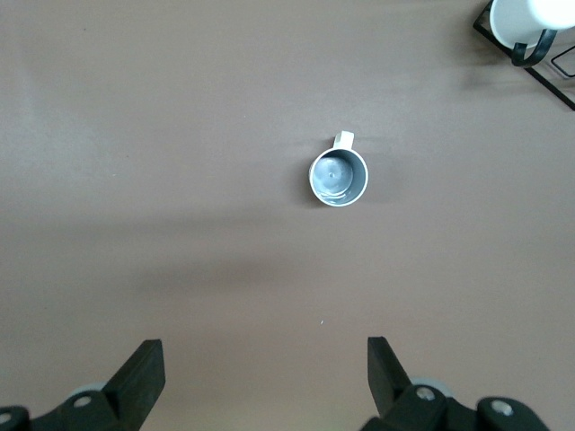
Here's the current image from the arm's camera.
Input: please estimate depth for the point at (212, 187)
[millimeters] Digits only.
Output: 590
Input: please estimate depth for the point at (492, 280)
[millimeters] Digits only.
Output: 612
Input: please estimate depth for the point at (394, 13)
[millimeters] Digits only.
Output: 548
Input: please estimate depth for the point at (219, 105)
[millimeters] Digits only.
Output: 570
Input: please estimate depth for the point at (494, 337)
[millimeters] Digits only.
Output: 627
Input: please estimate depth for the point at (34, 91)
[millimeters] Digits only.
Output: 568
